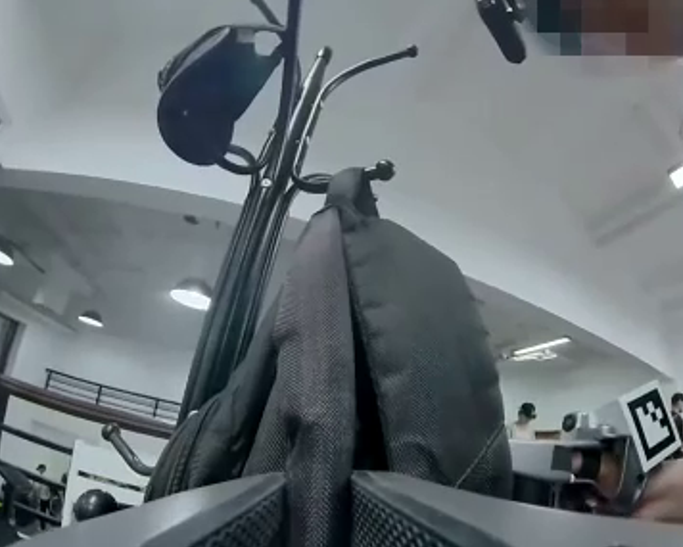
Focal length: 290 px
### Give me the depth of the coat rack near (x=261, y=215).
That's 0.30 m.

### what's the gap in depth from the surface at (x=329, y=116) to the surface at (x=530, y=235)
Roughly 0.37 m farther from the camera.

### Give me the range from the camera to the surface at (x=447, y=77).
It's about 2.18 m away.

